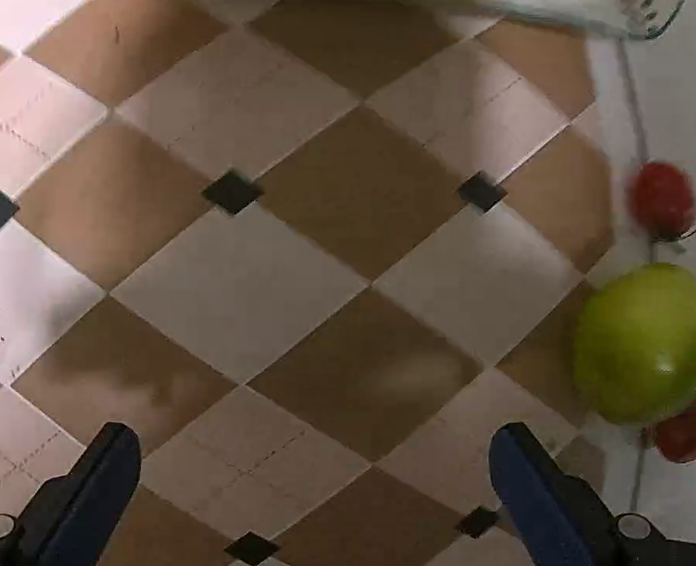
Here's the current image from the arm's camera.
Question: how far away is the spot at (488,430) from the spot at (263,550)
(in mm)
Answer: 86 mm.

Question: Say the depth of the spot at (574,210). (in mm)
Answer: 159 mm.

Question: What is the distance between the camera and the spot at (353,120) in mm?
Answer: 146 mm.

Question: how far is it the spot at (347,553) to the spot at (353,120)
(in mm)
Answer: 144 mm.

